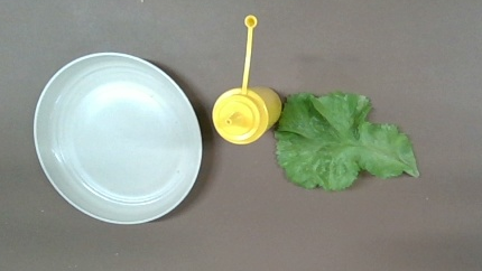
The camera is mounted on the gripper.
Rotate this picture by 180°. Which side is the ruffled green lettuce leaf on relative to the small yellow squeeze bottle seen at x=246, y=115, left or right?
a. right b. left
b. left
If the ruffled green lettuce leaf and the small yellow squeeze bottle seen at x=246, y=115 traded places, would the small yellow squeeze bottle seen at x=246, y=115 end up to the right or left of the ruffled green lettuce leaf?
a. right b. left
a. right
